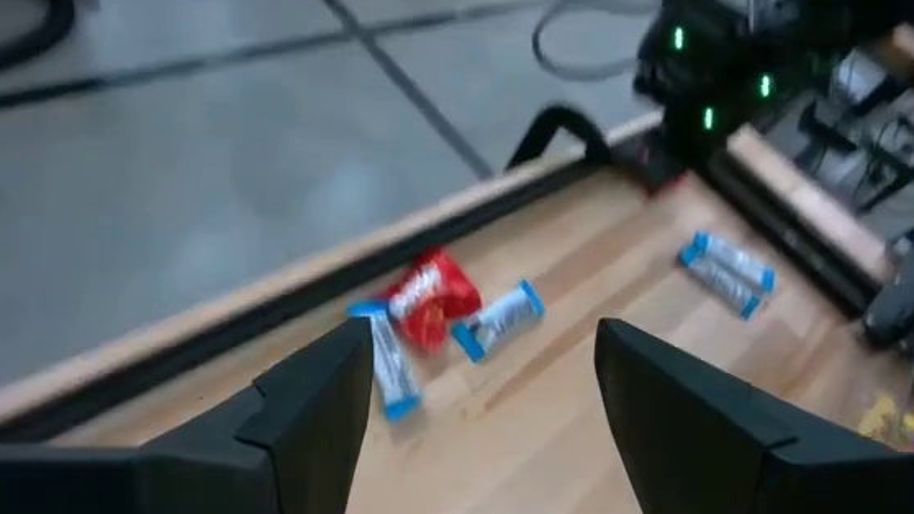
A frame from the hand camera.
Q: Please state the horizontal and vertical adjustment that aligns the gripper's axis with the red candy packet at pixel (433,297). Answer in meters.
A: 0.019 meters left, then 0.127 meters down.
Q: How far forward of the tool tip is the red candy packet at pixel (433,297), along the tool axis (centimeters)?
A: 30.2 centimeters.
